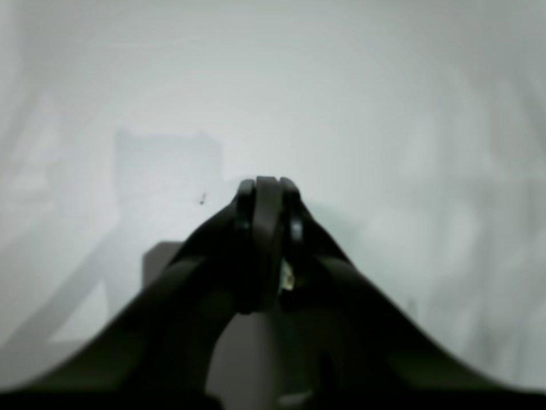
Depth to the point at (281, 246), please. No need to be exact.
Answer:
about 0.09 m
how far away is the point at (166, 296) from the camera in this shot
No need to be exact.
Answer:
about 0.06 m
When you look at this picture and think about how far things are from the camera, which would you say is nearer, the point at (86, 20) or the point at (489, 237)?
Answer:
the point at (86, 20)
